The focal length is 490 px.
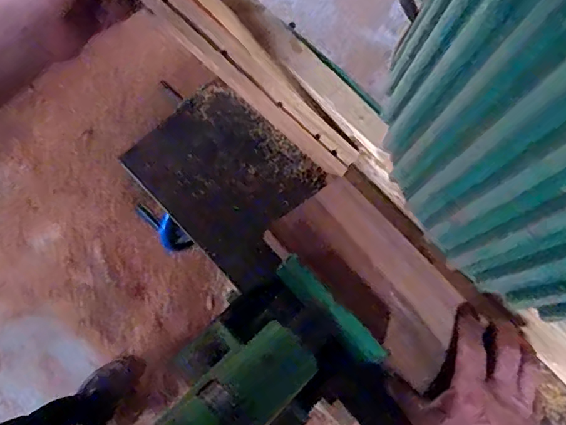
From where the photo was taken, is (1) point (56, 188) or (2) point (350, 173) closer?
(2) point (350, 173)

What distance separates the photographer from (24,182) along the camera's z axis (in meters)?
1.395

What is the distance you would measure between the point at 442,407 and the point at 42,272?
1.252 m

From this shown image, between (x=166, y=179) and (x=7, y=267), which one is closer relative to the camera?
(x=166, y=179)

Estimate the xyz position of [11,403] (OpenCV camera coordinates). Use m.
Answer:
(-0.695, 0.488, 1.218)

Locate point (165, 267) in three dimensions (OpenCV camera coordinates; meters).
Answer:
(-0.324, 0.151, 1.340)

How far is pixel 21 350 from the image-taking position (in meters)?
1.291

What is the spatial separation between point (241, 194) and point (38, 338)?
104.2 centimetres

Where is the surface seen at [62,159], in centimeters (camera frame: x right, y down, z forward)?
(-64.4, -15.5, 140.1)

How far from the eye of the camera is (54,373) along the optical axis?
4.111 ft

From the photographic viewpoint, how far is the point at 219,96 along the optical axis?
1.812ft

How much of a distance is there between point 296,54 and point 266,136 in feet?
0.311

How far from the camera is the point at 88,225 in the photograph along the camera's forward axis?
1.390 metres

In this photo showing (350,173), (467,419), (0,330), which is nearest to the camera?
(467,419)

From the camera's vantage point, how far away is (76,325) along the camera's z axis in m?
1.313

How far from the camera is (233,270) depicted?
1.719 feet

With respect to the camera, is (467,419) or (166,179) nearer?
(467,419)

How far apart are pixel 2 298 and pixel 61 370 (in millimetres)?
292

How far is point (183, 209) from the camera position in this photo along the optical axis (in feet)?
1.770

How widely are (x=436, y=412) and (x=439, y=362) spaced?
4.2cm

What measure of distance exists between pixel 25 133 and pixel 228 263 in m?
1.119

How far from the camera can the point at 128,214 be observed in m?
1.388

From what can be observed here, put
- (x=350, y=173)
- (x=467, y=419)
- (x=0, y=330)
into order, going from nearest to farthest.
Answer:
(x=467, y=419) → (x=350, y=173) → (x=0, y=330)
